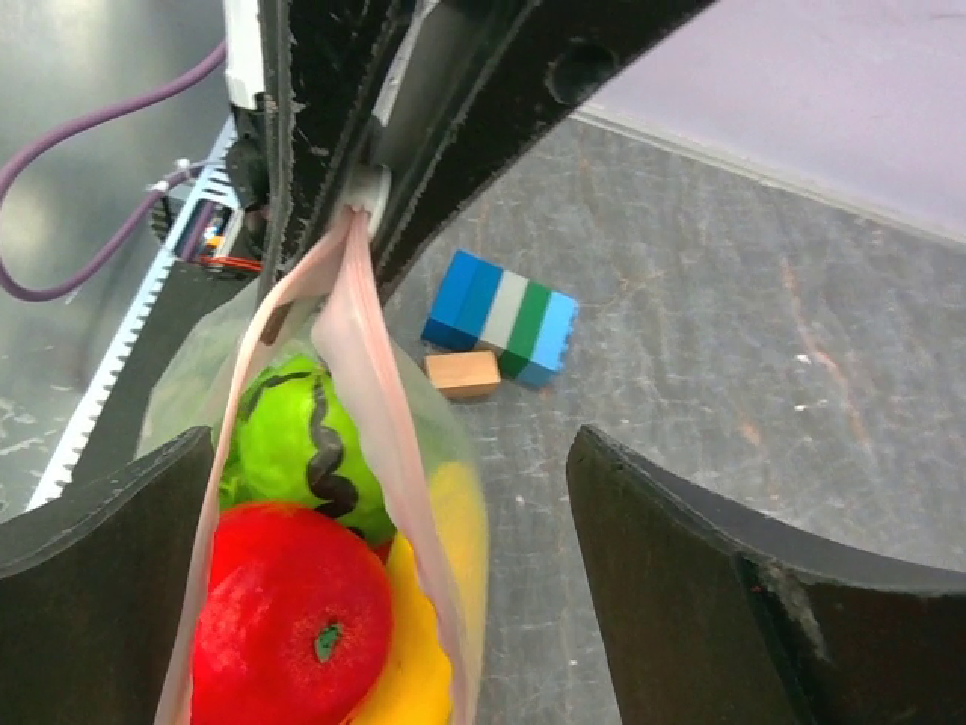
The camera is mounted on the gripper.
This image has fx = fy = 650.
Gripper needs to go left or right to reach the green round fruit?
left
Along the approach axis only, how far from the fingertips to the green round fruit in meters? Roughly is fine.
0.03
